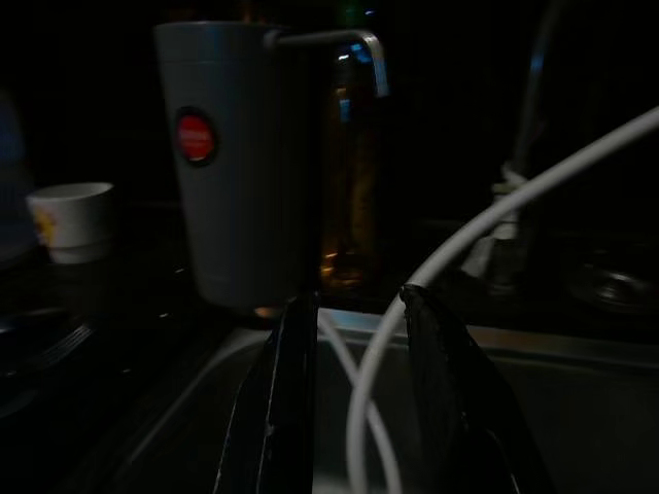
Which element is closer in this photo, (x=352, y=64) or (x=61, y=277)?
(x=352, y=64)

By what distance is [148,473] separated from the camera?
11.09 inches

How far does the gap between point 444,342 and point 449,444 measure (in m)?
0.019

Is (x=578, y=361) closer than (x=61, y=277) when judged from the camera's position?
Yes

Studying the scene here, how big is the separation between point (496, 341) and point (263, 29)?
0.324 meters

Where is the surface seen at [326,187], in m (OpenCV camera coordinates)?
(-0.001, -0.048, 0.392)

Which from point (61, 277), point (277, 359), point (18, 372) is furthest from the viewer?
point (61, 277)

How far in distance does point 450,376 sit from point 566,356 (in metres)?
0.344

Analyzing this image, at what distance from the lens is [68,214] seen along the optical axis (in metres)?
0.459

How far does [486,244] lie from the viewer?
37.6cm

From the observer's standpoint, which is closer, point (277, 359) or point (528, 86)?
point (277, 359)

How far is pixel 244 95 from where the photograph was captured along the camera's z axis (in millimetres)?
325

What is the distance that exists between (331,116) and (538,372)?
287 millimetres

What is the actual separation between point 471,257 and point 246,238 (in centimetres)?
20.6

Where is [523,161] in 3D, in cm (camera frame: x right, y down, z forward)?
(16.9, -6.7, 35.9)

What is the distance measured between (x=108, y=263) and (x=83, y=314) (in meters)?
0.119

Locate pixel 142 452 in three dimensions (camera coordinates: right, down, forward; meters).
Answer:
(-0.125, 0.144, 0.279)

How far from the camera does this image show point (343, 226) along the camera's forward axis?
40.3cm

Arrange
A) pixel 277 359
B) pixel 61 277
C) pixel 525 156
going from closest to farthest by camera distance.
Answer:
pixel 277 359
pixel 525 156
pixel 61 277

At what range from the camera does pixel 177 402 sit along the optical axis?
0.317 meters

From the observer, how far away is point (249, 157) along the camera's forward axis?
341 mm

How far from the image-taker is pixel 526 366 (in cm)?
35.9

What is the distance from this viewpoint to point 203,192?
1.177 feet
